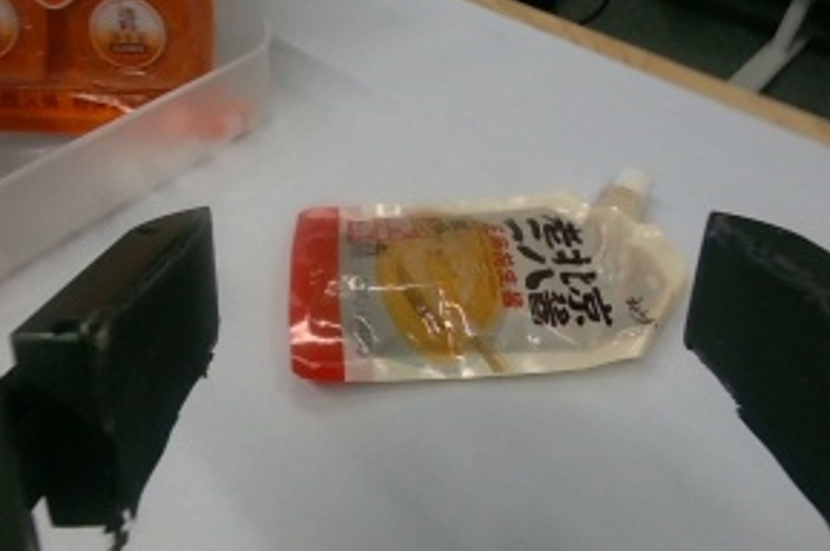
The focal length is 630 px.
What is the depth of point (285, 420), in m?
0.227
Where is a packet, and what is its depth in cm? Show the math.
Pixel: (527, 282)
Edges: (291, 307), (682, 260)
Span in the image = √((682 − 291)² + (307 − 260)²) = 394 px
True span ≈ 16.0 cm
Depth = focal length × true span / span in the image = 630 × 16.0 / 394 = 25.6 cm
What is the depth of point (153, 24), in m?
0.314
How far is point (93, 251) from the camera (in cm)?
28.4
